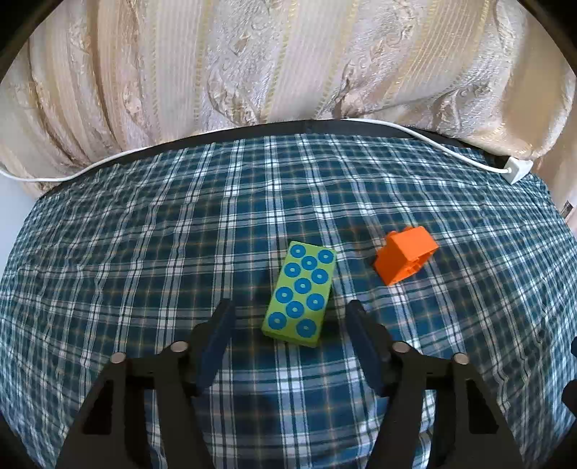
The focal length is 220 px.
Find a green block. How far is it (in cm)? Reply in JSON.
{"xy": [295, 313], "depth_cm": 11.3}
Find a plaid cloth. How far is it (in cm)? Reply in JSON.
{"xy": [127, 258], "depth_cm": 14.9}
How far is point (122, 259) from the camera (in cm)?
14.8
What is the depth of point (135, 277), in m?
0.138
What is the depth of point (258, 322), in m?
0.124
